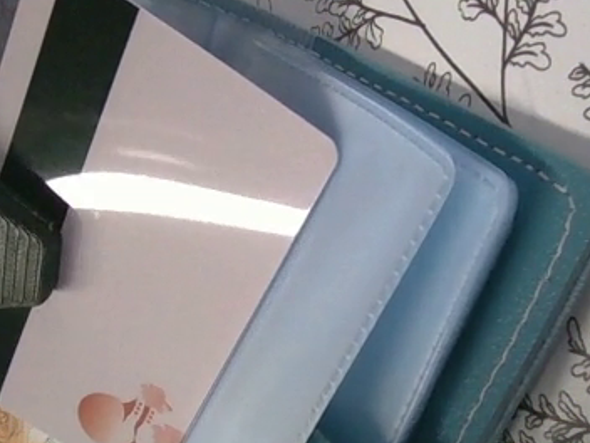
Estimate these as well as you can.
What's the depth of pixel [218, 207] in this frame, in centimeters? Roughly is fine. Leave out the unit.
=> 11
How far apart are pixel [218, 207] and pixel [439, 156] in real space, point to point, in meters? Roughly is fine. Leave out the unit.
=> 0.04
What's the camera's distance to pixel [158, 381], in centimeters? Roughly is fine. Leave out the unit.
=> 12
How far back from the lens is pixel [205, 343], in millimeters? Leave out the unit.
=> 112
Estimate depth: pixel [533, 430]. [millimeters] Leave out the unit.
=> 86
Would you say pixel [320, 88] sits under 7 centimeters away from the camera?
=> No.
